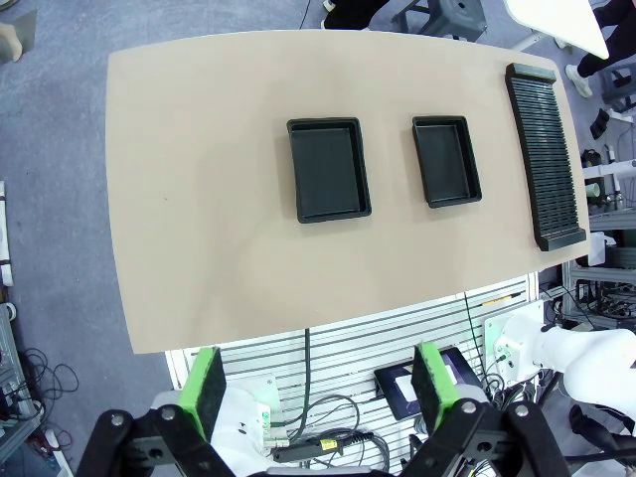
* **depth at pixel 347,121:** 0.65 meters
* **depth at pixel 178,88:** 0.60 meters
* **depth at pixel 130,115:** 0.58 meters
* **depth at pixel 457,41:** 0.73 meters
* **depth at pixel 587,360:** 0.60 meters
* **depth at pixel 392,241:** 0.70 meters
